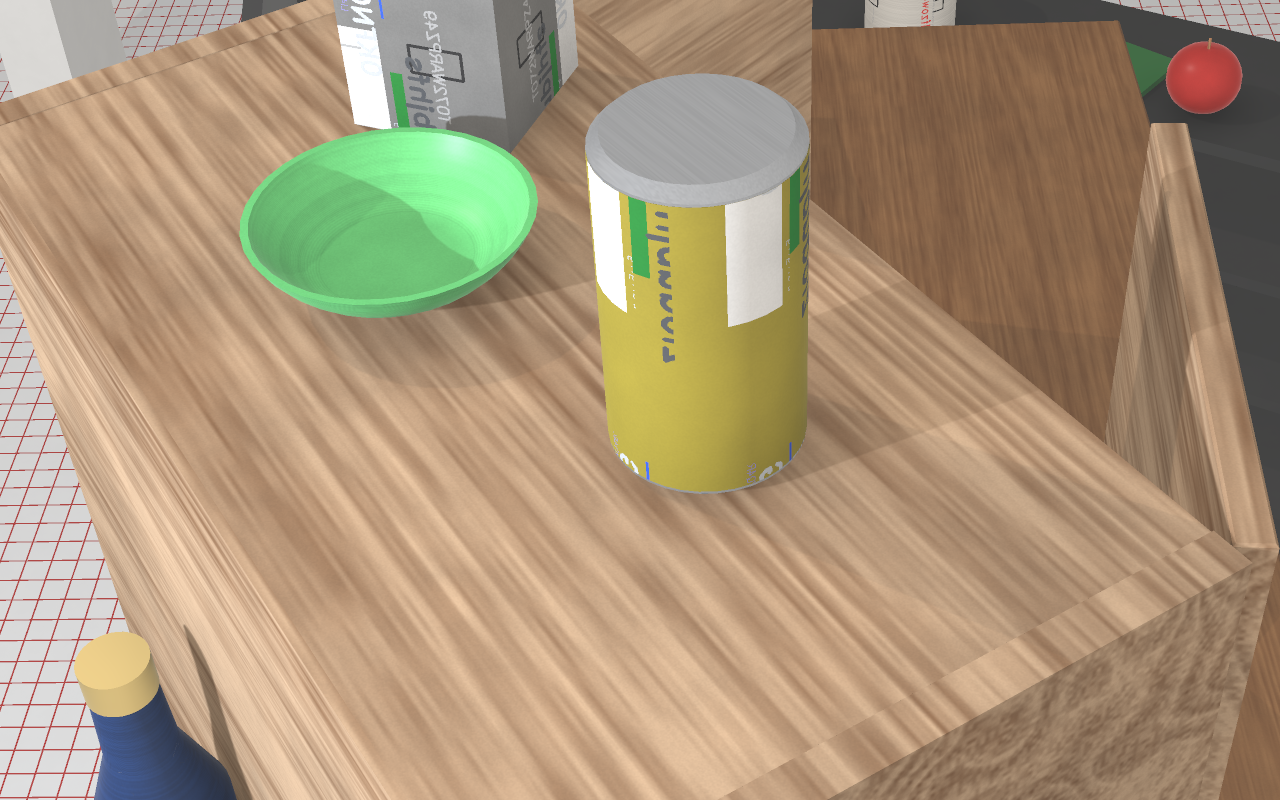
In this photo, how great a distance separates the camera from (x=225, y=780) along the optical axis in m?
0.833

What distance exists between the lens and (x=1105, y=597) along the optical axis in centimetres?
58.6

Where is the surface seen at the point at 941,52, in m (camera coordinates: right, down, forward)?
(0.233, -0.269, 1.503)

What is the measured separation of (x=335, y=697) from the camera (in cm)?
57.2

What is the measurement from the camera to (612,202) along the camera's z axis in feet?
1.838

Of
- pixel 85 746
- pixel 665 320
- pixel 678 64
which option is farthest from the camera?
pixel 85 746

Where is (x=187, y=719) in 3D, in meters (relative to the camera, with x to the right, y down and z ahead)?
(-0.219, 0.154, 0.938)

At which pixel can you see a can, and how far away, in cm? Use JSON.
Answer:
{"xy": [702, 279], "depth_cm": 56.4}

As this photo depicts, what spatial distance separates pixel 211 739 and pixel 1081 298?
659 mm

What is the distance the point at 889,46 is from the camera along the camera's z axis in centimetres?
151.3

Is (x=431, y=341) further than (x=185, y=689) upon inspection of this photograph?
No

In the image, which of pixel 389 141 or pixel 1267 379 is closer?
pixel 389 141

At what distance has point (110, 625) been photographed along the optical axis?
2.278 m

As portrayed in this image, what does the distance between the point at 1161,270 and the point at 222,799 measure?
44.4 cm

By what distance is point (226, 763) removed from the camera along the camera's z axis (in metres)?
0.866

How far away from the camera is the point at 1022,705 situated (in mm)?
565

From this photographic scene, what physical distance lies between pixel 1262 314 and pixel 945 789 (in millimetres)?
1502

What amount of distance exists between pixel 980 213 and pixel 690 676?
0.832 m
